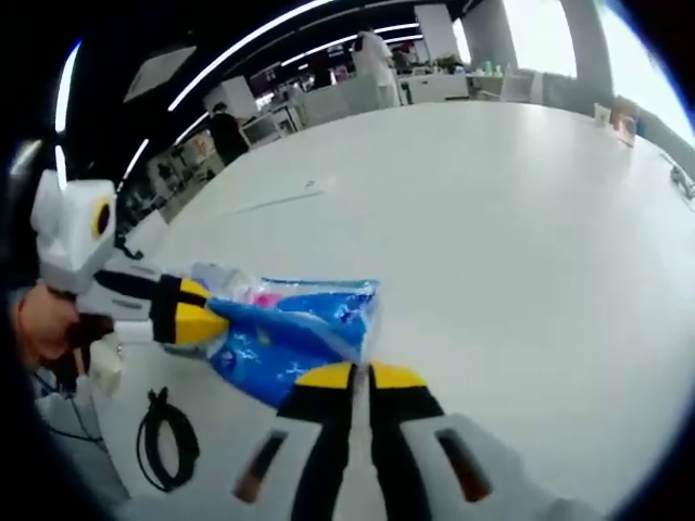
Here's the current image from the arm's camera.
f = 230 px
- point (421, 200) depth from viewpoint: 239 mm
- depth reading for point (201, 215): 496 mm
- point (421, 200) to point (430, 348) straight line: 166 mm
